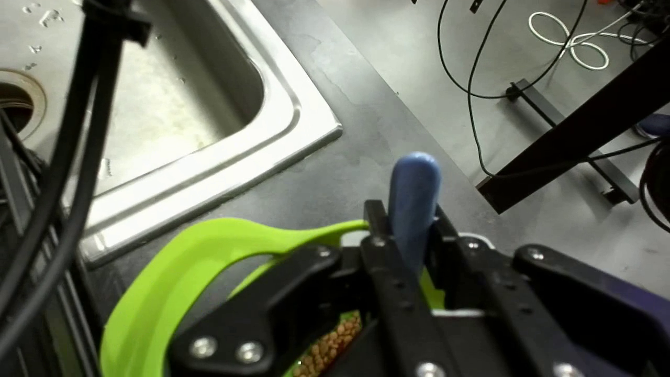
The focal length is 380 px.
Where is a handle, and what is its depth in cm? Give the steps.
Pixel: (415, 193)
Edges: (388, 208), (434, 216)
Size in the image = √((434 − 388)² + (216 − 208)²) = 47 px
True size ≈ 1.8 cm
Depth = focal length × true size / size in the image = 380 × 1.8 / 47 = 14.6 cm
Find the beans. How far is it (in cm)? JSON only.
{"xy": [329, 346], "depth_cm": 22.9}
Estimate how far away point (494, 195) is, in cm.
75.6
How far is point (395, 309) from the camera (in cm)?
8.8
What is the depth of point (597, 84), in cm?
170.1
